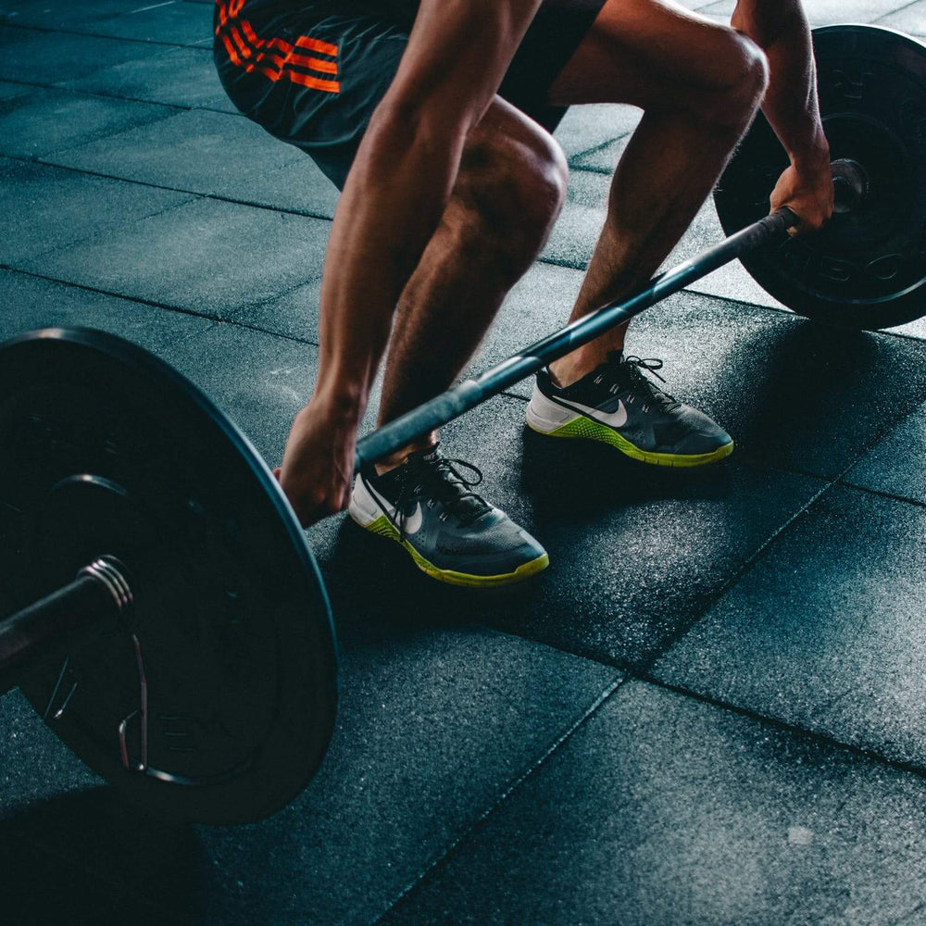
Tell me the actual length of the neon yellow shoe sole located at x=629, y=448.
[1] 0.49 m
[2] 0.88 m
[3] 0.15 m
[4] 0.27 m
4
